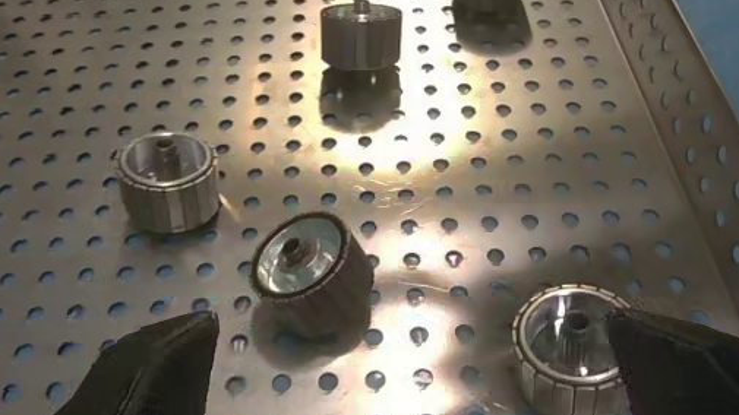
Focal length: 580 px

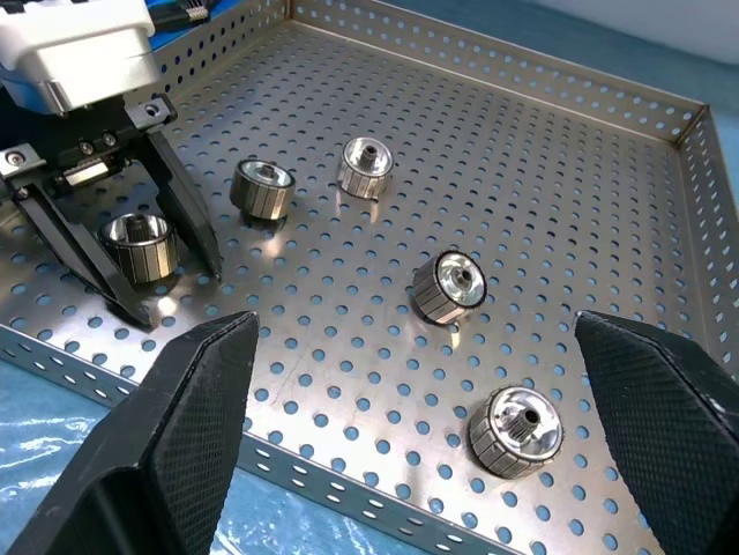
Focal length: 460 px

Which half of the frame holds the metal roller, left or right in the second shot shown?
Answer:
Right.
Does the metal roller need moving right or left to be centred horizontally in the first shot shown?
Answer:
Right.
